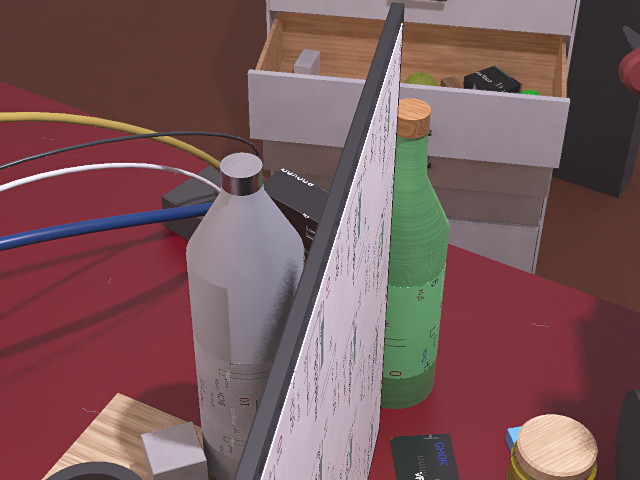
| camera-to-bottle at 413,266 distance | 37.6 inches. |
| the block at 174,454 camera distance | 38.1 inches. |
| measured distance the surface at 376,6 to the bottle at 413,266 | 51.2 inches. |
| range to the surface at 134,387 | 42.7 inches. |
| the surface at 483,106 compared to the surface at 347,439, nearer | The surface at 347,439. |
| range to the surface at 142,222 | 40.5 inches. |
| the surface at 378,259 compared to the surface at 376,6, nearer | The surface at 378,259. |
